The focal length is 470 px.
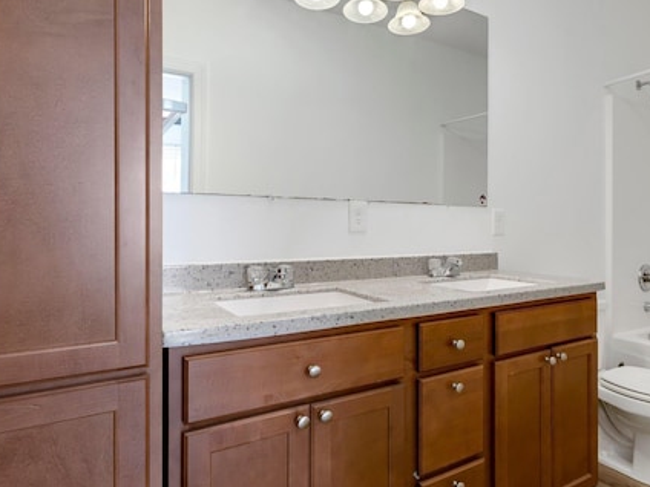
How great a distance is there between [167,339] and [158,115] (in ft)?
1.45

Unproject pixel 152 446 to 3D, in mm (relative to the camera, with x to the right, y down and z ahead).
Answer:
(-328, 391, 964)

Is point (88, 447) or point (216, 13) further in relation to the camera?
point (216, 13)

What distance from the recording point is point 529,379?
5.02 feet

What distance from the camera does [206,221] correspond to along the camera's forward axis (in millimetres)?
1564

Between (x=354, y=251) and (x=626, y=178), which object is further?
(x=626, y=178)

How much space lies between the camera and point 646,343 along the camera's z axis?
2.42 metres

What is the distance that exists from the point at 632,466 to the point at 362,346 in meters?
1.76

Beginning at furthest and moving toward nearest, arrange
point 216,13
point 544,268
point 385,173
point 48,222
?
point 544,268
point 385,173
point 216,13
point 48,222

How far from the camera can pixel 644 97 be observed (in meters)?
2.70

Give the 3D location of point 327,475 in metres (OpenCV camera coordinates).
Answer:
(0.01, 0.55, 1.15)

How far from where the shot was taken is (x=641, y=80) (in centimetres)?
265

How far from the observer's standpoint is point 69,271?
2.93 ft

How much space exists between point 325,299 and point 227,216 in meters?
0.43

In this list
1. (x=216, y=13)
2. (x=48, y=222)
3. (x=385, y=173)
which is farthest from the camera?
(x=385, y=173)

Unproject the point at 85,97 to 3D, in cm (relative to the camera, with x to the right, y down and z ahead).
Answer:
(-43, -27, 89)

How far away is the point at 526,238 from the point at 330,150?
3.70 ft

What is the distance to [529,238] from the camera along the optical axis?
2247 mm

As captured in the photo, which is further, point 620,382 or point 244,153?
point 620,382

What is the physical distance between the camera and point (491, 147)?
211 cm

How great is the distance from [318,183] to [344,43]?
56 centimetres

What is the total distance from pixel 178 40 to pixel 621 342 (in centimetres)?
260

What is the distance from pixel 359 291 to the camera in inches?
60.7
